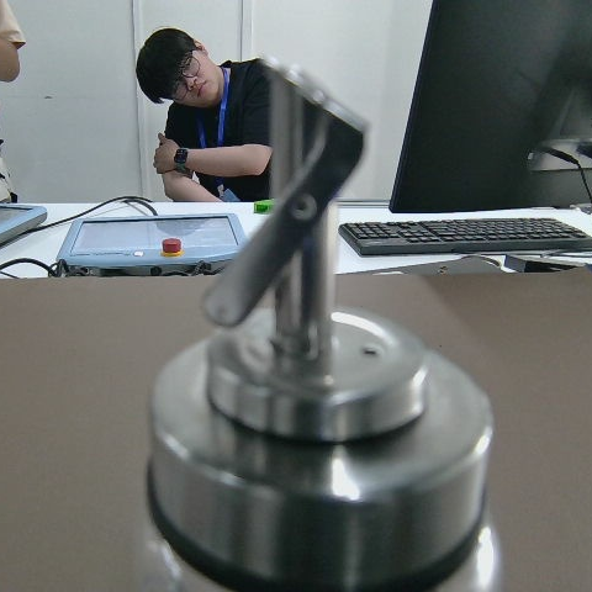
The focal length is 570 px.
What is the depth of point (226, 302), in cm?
14.9
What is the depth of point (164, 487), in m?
0.15
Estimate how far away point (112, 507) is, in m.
0.30
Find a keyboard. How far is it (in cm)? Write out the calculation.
Position in the image: (468, 234)
Edges: (344, 238), (585, 233)
Apparent span = √((585 - 344)² + (238 - 233)²) = 241 px
True span ≈ 44.0 cm
Depth = focal length · true span / apparent span = 570 · 44.0 / 241 = 104.1 cm
